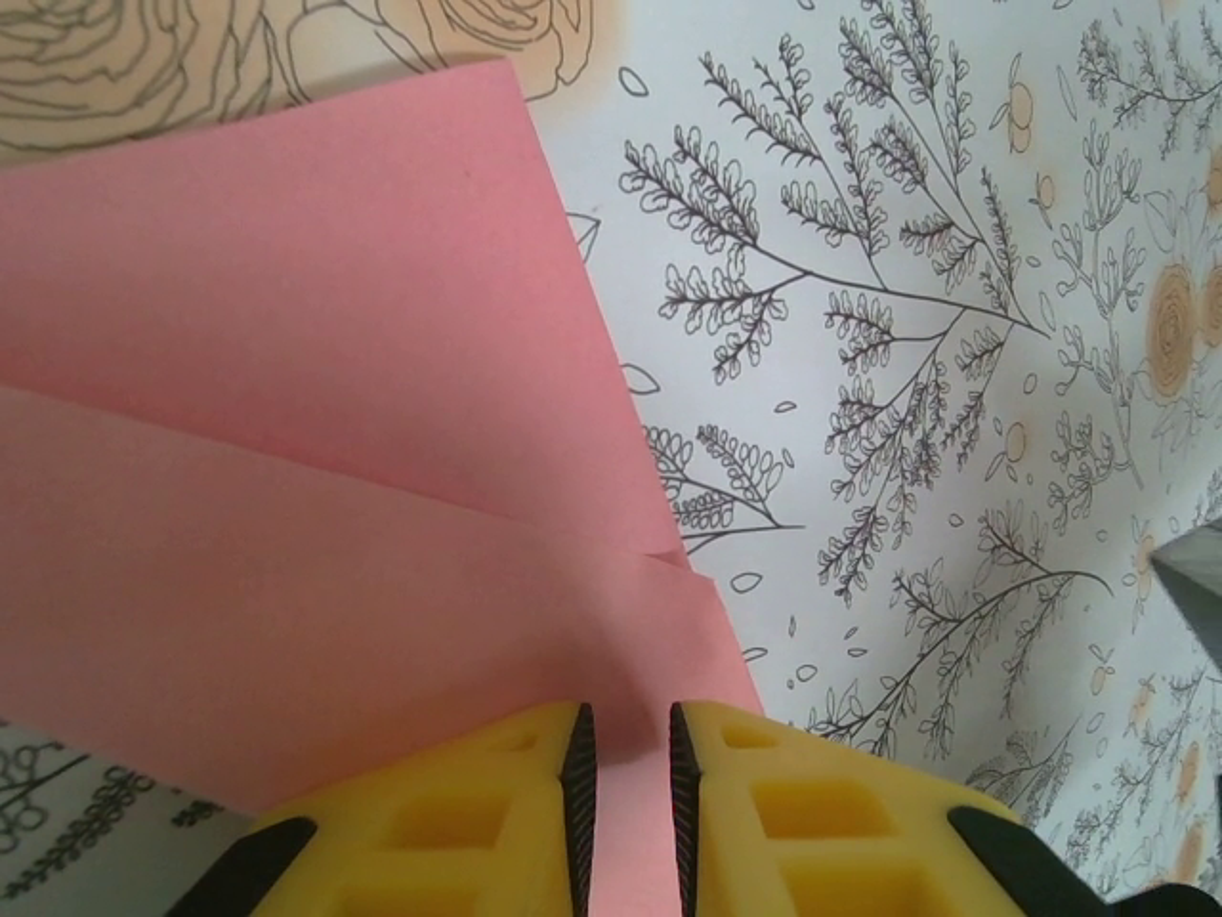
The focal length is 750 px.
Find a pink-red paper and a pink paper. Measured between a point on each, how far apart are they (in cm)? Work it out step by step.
Pink-red paper: pixel (270, 314), depth ~ 7.0 cm
Pink paper: pixel (340, 285), depth ~ 7.3 cm
Difference in the image plane ~ 0.6 cm
Depth difference = 7.3 - 7.0 = 0.3 cm
Distance = sqrt(difference in the image plane**2 + depth difference**2) = sqrt(0.6**2 + 0.3**2) = 0.7 cm
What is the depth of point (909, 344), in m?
0.134
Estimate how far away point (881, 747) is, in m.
0.141
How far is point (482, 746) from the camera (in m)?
0.077
